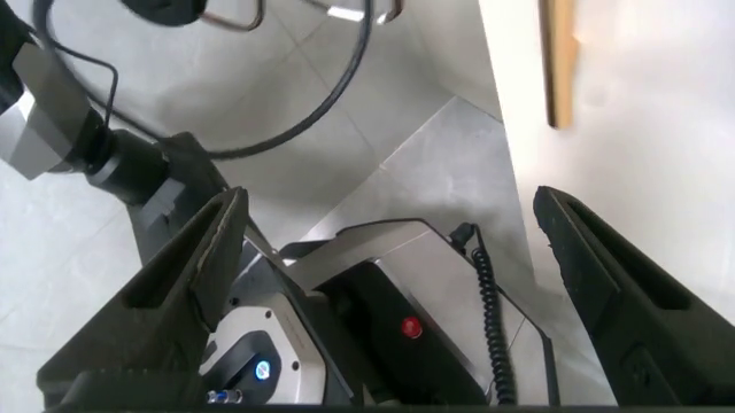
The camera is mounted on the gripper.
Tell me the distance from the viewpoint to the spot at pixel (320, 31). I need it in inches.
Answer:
27.3
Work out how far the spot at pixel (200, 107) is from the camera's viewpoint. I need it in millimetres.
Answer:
672
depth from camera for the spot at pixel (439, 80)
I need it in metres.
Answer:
0.929
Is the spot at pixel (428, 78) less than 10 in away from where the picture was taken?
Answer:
No
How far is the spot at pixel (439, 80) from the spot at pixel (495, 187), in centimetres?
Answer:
30.3
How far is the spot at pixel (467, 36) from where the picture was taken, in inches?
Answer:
34.0
